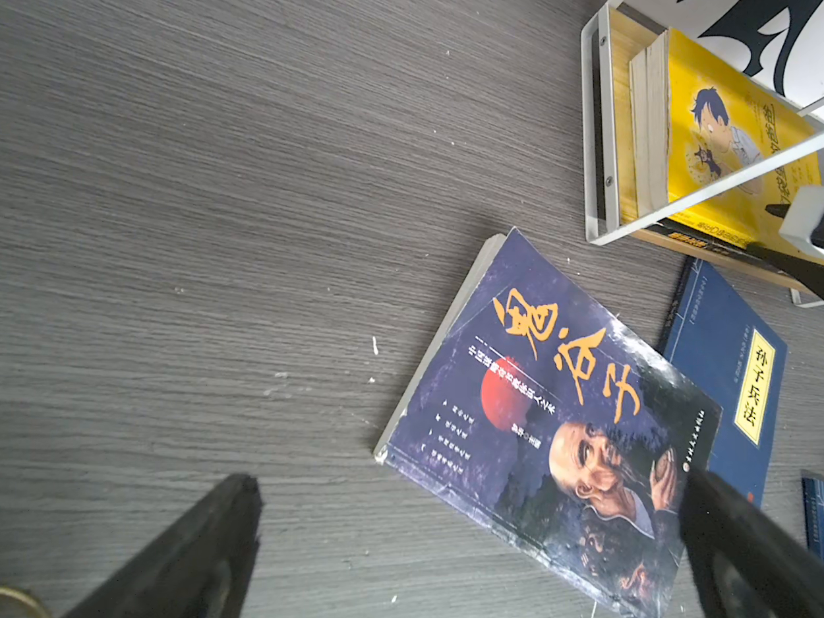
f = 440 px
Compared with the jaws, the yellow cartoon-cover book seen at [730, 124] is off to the right.
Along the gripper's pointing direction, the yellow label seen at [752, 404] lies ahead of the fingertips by 22 cm.
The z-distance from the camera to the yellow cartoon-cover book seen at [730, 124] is 35 cm.
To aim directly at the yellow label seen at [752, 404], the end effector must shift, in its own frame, down.
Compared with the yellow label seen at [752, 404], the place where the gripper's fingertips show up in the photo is lower.
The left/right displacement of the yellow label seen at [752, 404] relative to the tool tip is 25 cm to the right.
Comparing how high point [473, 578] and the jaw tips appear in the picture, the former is lower.
